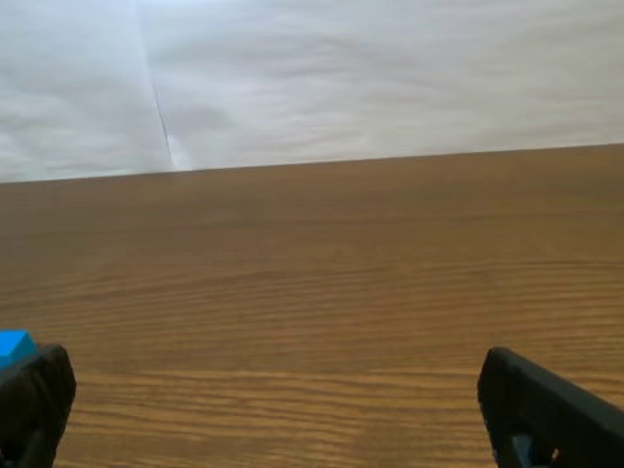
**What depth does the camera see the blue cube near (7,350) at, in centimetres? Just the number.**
30.9

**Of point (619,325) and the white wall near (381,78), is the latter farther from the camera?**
Yep.

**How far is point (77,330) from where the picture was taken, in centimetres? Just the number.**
36.1

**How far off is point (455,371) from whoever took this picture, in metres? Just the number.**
0.309

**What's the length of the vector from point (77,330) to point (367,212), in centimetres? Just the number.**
33.0

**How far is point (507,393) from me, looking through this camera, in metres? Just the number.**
0.090

